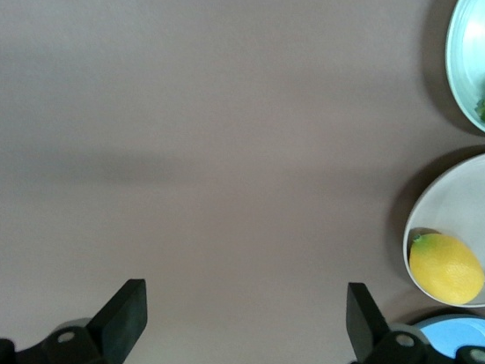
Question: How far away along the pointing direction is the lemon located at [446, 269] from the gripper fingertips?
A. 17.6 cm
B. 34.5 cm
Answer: A.

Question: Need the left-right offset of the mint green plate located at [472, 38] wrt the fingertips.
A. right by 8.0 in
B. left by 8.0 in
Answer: A.

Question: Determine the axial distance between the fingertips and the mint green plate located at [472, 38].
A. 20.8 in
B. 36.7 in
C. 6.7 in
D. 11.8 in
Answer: C.

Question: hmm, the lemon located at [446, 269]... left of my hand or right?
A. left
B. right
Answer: B.

